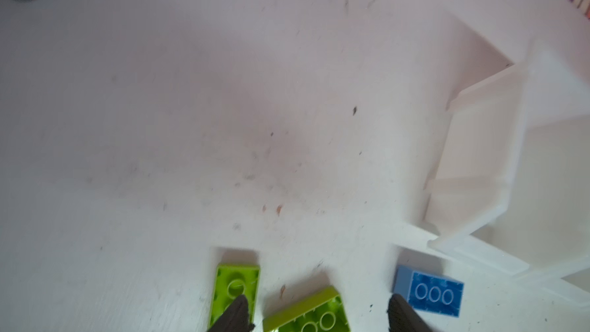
Approaching the studded blue brick near x=432, y=293 to sweep it over to the translucent green brick near x=236, y=278: come at it from the right or left, in camera terms?
right
After a horizontal flip of the picture, which one should I tell a viewer is the rightmost, the studded blue brick near x=432, y=293 or the translucent green brick near x=236, y=278?
the translucent green brick
